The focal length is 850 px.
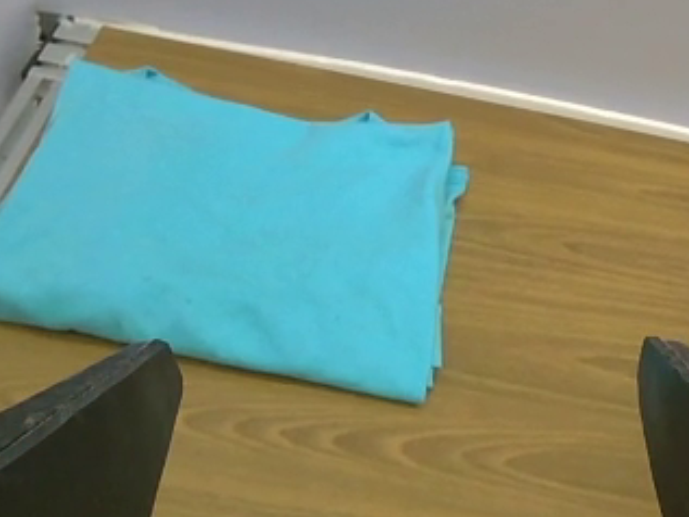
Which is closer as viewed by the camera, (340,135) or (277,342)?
(277,342)

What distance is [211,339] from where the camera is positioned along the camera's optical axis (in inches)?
17.98

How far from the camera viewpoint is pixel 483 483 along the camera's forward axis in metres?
0.436

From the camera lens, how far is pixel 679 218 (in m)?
0.589

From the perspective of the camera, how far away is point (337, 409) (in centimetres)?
45.6

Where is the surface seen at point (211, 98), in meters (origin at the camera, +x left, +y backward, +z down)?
(0.088, -0.586, -0.107)

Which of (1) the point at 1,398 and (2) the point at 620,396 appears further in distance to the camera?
(2) the point at 620,396

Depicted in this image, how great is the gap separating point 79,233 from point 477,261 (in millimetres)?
236

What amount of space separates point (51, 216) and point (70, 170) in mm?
38

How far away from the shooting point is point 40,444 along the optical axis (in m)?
0.105

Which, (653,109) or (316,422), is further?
(653,109)

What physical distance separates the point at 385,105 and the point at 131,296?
0.857ft

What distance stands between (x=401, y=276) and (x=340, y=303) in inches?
1.60

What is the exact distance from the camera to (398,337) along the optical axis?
468mm

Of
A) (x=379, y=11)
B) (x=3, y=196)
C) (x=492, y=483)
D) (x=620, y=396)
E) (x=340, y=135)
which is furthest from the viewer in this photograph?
(x=379, y=11)

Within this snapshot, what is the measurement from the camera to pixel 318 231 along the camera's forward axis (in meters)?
0.513

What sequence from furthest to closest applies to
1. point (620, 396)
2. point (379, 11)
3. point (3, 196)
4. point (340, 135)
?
1. point (379, 11)
2. point (340, 135)
3. point (3, 196)
4. point (620, 396)

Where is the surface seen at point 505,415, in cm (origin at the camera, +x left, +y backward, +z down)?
(-8.9, -46.4, 8.7)

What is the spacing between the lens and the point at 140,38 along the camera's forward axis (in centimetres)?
65.4

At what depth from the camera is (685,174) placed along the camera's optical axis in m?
0.622

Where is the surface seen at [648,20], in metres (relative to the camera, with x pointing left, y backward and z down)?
(-0.224, -0.606, -0.176)

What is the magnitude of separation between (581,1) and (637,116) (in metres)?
0.113

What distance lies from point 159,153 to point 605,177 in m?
0.311
